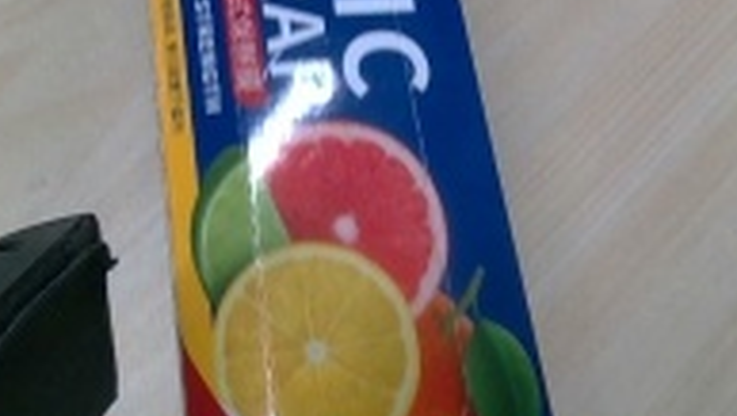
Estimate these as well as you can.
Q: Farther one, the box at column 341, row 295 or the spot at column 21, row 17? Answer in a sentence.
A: That's the spot at column 21, row 17.
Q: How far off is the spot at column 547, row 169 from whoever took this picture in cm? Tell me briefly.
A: 19.1 cm or so.
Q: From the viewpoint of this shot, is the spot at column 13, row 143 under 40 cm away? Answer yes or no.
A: Yes.
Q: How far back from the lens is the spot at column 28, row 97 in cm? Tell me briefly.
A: Depth: 18.0 cm.
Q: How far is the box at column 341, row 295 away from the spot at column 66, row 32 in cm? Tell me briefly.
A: Around 10.5 cm.
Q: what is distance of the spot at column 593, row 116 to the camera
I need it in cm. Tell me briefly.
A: 19.7 cm.
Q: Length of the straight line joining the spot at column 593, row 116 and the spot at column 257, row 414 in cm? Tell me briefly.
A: About 11.9 cm, straight-line.
